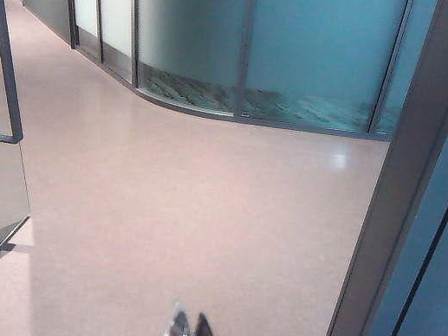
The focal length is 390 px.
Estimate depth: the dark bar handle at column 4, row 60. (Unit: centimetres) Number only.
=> 109.1
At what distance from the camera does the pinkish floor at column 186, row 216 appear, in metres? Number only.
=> 1.690
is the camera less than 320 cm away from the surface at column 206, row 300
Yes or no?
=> yes
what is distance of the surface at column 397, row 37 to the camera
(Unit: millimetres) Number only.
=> 2413
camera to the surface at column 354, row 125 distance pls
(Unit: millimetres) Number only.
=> 2726
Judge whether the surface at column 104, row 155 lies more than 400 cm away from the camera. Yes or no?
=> no
